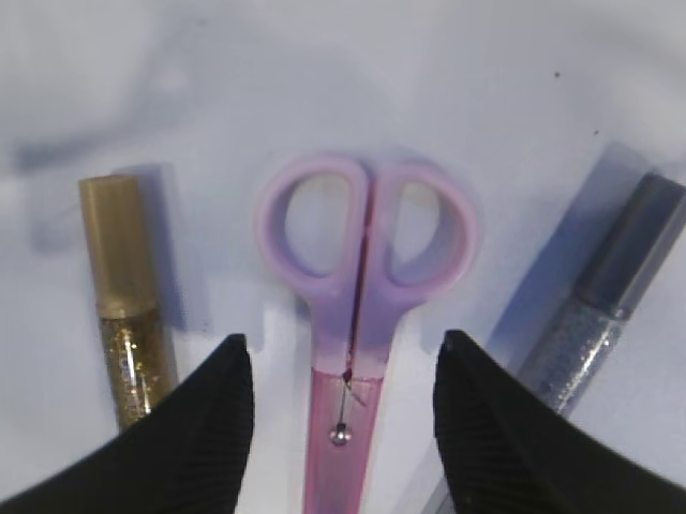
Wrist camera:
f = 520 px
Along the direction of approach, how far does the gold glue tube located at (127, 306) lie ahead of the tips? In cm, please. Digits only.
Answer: 0.9
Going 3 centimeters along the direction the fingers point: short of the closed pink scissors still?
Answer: no
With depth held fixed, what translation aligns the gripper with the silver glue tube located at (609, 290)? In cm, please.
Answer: right by 6.2 and up by 1.2
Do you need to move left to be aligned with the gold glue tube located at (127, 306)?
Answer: yes
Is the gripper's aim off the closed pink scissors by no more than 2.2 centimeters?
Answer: yes
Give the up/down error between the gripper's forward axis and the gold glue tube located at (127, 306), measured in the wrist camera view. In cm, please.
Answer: up by 0.6
